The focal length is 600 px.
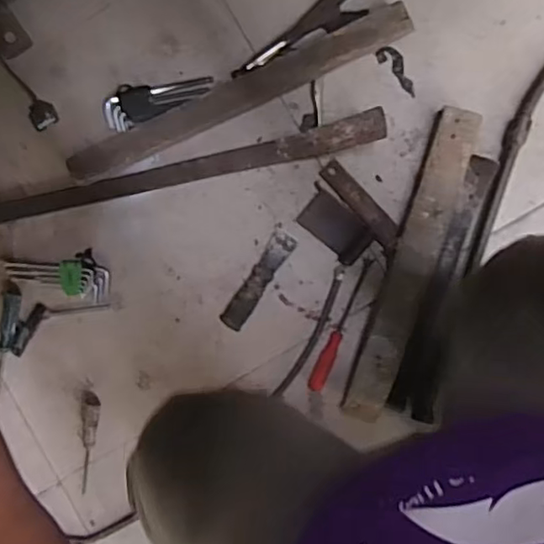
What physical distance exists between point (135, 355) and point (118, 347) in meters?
0.028

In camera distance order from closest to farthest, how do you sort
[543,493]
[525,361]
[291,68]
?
[543,493] < [525,361] < [291,68]

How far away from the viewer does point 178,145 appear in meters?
0.900

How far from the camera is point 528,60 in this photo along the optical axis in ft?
2.841

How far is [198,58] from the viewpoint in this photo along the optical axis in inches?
35.82

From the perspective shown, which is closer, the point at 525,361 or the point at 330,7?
the point at 525,361

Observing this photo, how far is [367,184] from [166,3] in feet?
1.343

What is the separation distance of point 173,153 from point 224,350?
306 millimetres

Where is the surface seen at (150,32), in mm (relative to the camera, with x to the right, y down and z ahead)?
(-185, -363, 911)

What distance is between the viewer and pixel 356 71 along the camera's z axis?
88.8 centimetres

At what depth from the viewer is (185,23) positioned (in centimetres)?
91.2

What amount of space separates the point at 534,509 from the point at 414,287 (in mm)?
543

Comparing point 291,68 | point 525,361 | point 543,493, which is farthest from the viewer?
point 291,68

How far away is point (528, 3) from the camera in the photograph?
0.869 metres

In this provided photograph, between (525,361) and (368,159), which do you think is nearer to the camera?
(525,361)

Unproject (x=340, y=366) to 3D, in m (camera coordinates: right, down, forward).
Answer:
(0.100, 0.139, 0.886)

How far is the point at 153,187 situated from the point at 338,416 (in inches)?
17.30

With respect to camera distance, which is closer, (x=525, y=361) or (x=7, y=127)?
(x=525, y=361)

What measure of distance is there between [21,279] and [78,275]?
0.094m

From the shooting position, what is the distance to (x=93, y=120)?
0.946 m

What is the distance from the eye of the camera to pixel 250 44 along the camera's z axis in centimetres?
90.6

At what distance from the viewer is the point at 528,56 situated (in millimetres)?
866

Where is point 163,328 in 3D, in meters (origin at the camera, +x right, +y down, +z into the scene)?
(-0.165, 0.086, 0.910)
